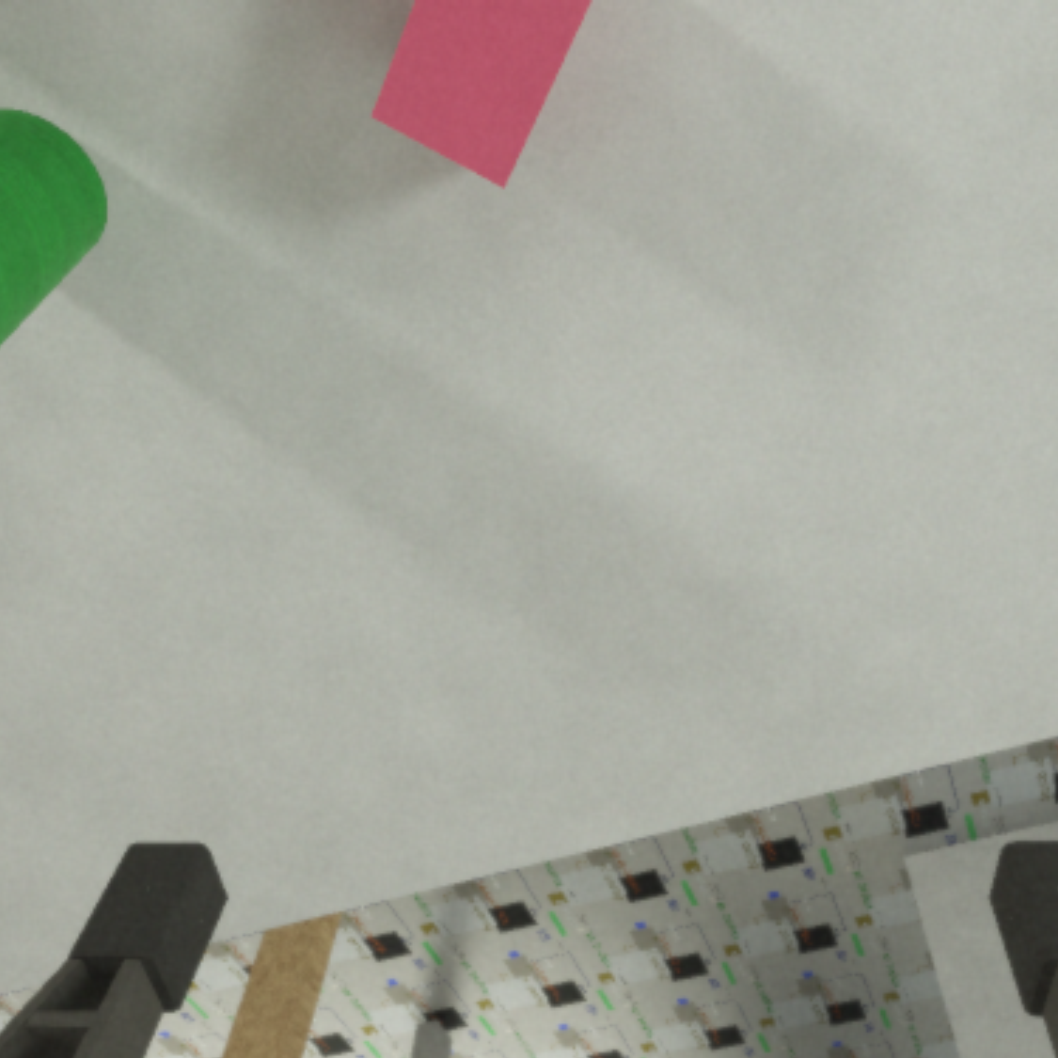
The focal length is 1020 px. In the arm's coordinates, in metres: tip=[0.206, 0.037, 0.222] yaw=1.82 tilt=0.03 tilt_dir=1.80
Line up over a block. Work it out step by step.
Block: pixel (478, 77)
Going straight down, the gripper lands at: (616, 283)
Gap right in the picture: about -0.032 m
Gap up in the picture: about 0.070 m
Picture right, in the arm's axes = (cos(yaw), sin(yaw)) = (cos(1.82), sin(1.82)) = (-0.247, 0.969)
Picture up, in the arm's axes = (-sin(yaw), cos(yaw)) = (-0.969, -0.247)
Move = gap right * picture right + gap up * picture up = -0.032 * (-0.247, 0.969) + 0.070 * (-0.969, -0.247) = (-0.060, -0.048) m
Goal = tip + move = (0.206, 0.037) + (-0.060, -0.048) = (0.146, -0.011) m
Distance to move = sqrt((-0.060)^2 + (-0.048)^2) = 0.077 m
Already lined up (within 0.02 m)? 0.077 >= 0.02, so no
